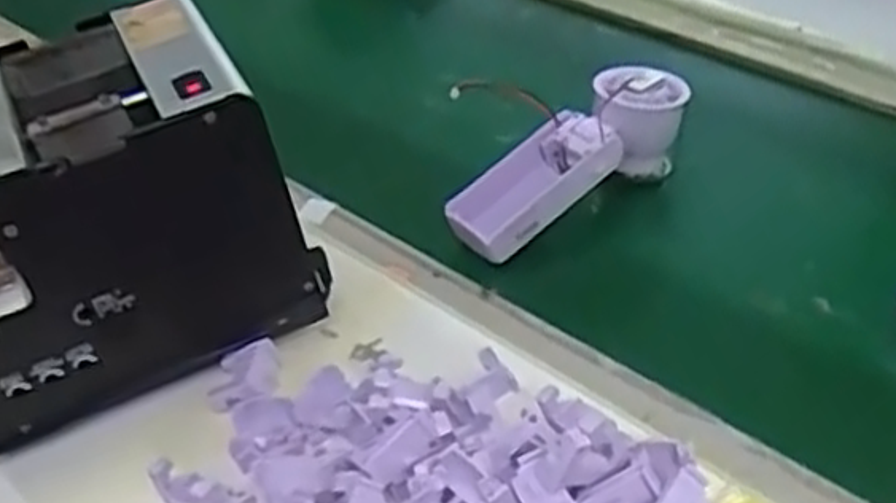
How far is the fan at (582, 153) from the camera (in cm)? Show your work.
Endpoints: (476, 253), (683, 79)
True span ≈ 16.5 cm
Span in pixels = √((683 − 476)² + (253 − 79)²) = 270 px
Focal length ≈ 1070 px
Distance from the camera = focal length × true span / span in pixels = 1070 × 16.5 / 270 = 65.4 cm
